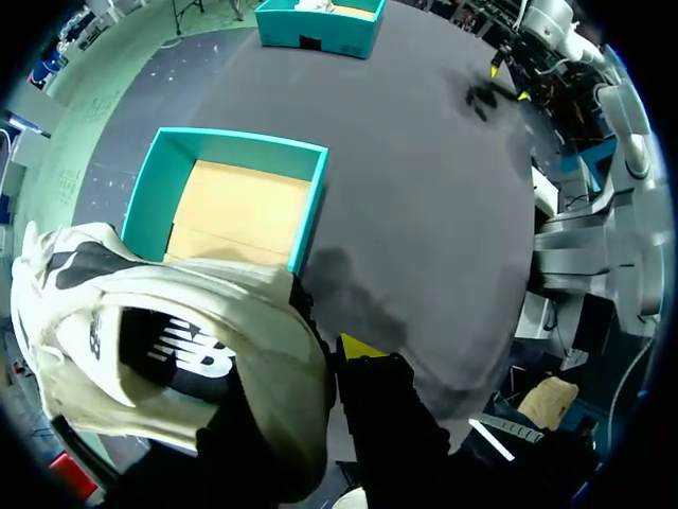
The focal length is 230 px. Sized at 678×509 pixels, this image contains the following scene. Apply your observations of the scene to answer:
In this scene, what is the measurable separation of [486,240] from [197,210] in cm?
64.1

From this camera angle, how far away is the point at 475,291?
0.43 m

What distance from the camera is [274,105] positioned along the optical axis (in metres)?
0.41

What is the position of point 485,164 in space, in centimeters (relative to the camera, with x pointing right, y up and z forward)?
(40.2, 23.1, 44.9)

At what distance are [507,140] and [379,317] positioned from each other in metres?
0.65

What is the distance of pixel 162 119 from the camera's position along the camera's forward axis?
37.9 cm

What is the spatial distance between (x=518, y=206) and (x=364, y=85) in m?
0.52

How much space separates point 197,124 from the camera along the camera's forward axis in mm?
391

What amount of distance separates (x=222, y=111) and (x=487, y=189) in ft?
2.18

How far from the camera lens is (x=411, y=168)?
16.94 inches

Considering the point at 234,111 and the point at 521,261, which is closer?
the point at 234,111

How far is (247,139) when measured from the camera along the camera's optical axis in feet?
0.89

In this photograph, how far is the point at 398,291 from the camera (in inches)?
16.56

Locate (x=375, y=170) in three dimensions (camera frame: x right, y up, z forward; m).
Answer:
(0.089, 0.167, 0.423)

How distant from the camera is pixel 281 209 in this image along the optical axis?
1.307ft

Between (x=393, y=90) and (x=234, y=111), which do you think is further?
(x=393, y=90)

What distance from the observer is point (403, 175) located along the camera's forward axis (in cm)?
42.8

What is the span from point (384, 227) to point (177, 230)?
0.42 m

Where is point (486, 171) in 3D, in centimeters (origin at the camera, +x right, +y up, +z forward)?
(40.1, 21.2, 44.8)

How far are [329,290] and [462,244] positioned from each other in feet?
1.00

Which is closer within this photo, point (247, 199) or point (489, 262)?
point (247, 199)
